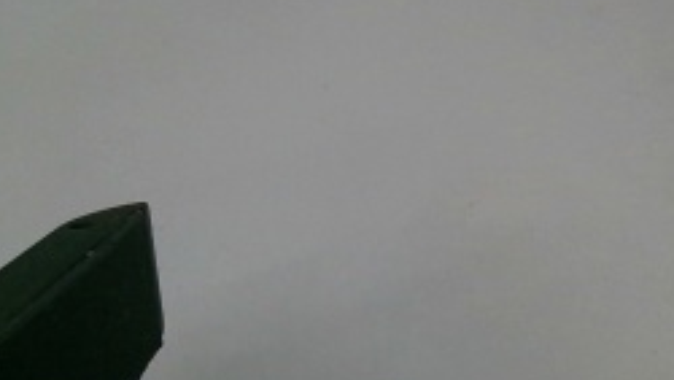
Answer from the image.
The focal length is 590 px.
Is the separation between the spot at pixel (311, 343) and the camera under 29 cm? Yes or no?
Answer:
yes
Find the depth of the spot at pixel (203, 251). Measure in cm. No need to be exact. Answer in a sentence.
Answer:
The z-distance from the camera to the spot at pixel (203, 251) is 19 cm.
Is the spot at pixel (28, 257) at a shallower depth than the spot at pixel (470, 63)? Yes or no?
Answer:
yes
